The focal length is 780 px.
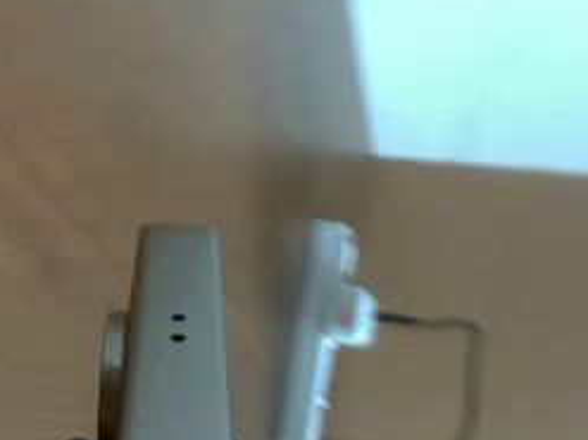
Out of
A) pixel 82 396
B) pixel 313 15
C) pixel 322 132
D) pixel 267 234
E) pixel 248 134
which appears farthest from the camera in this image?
pixel 322 132

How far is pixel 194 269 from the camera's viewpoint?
7.7 cm

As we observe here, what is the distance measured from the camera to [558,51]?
80.0cm

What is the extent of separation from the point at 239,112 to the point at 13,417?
236 millimetres

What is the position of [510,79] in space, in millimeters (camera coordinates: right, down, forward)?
(225, -150, 873)

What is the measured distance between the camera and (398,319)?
1113mm

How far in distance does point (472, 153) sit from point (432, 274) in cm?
17.6

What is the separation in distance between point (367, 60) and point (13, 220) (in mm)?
711

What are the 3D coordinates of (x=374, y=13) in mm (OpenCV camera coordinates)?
(74, -199, 766)

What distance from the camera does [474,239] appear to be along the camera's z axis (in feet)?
3.703

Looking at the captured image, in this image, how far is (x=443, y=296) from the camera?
1114 mm

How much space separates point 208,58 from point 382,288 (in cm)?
81.4

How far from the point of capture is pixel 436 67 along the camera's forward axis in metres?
0.870

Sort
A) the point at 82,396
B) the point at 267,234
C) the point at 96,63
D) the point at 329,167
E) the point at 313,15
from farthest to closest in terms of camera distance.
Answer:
the point at 329,167
the point at 313,15
the point at 267,234
the point at 82,396
the point at 96,63

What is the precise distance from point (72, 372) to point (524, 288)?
3.049ft

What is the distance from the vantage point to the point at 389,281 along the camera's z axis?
1130 mm

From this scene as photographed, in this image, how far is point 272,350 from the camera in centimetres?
60.2

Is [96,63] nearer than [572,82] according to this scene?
Yes

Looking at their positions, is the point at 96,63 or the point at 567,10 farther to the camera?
the point at 567,10

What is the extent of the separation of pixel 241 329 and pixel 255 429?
12.4cm

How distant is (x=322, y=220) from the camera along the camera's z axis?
2.567 feet

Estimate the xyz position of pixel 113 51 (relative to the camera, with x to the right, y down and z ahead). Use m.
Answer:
(-0.060, -0.056, 0.248)
